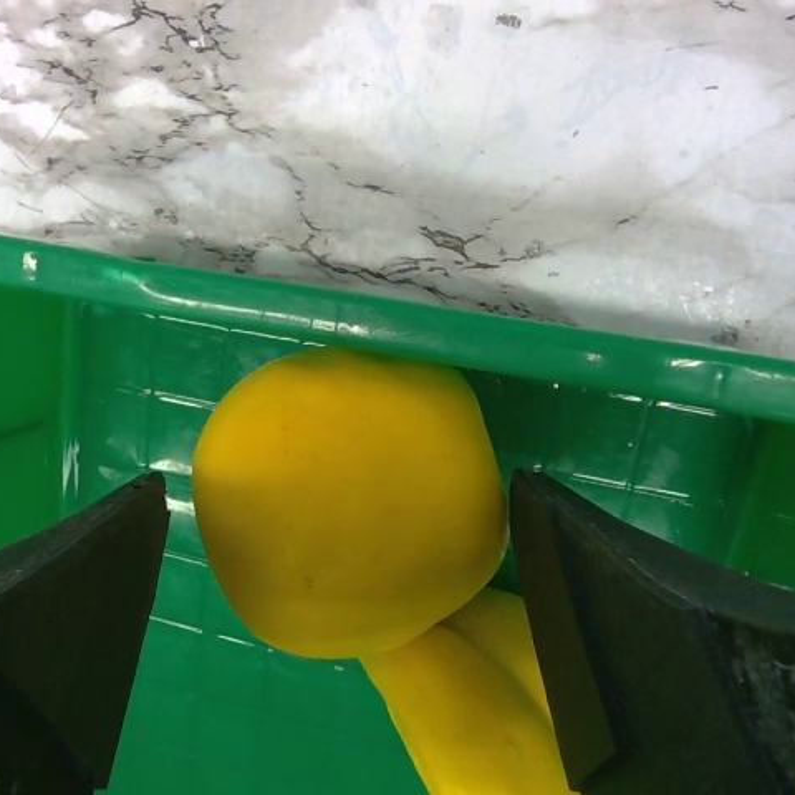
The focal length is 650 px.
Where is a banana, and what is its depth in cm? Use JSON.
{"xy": [477, 736], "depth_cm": 14.9}
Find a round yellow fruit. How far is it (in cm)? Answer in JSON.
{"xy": [348, 481], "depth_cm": 12.9}
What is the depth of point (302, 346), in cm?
20.1
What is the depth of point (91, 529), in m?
0.107
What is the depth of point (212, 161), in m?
0.199
